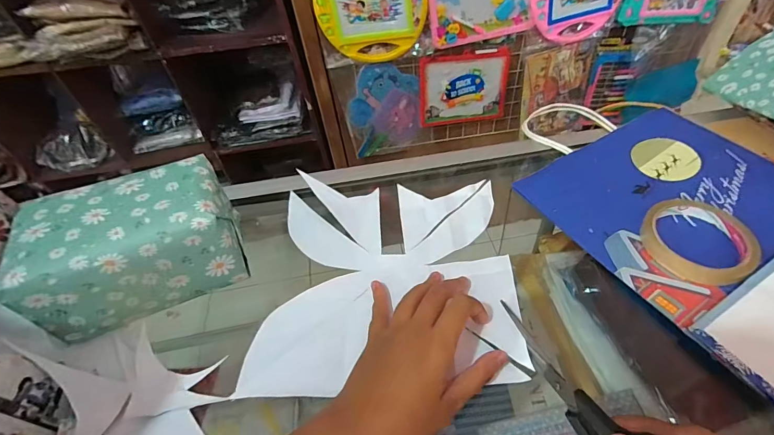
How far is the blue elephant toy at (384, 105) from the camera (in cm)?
121.8
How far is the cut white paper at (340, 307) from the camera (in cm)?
34.2
